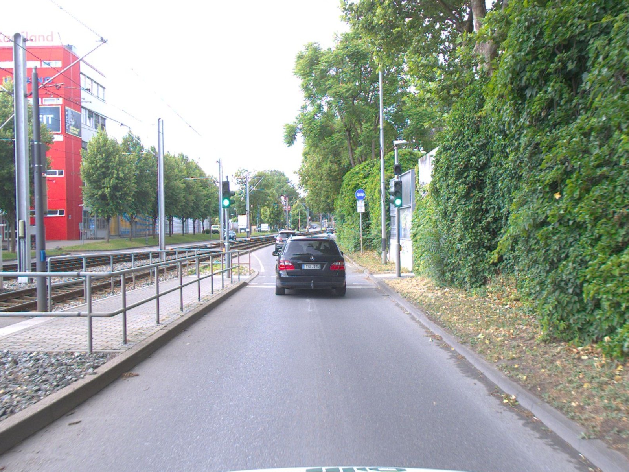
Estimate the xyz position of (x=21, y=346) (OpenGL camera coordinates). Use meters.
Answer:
(-3.67, -1.32, -8.00)

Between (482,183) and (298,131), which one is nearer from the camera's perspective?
(482,183)

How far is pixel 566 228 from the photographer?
23.4 feet

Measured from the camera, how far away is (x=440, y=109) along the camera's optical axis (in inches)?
713

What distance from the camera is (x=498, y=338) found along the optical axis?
27.7 ft

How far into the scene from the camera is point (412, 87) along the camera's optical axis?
1754 cm

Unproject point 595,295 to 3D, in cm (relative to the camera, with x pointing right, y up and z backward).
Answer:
(283, -57, -637)

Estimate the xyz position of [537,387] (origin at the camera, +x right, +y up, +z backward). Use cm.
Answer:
(218, -141, -619)

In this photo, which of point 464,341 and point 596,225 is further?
point 464,341

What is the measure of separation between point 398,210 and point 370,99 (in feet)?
71.0

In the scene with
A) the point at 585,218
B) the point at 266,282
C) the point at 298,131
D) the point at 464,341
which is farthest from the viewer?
the point at 298,131

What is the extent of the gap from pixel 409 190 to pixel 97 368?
62.4 feet

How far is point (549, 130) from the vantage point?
289 inches

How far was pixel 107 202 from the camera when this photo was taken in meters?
70.4

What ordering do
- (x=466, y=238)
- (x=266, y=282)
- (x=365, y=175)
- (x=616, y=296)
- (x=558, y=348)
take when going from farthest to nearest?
(x=365, y=175) → (x=266, y=282) → (x=466, y=238) → (x=558, y=348) → (x=616, y=296)

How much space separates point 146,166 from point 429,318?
72.1m

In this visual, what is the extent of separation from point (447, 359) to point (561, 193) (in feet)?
7.87

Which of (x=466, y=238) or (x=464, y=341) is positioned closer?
(x=464, y=341)

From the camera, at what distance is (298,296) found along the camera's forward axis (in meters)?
16.2

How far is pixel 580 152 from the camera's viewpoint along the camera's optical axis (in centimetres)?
618

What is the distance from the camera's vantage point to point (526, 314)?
9.69 m

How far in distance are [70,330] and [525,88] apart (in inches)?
273

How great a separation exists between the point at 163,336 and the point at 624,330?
575cm
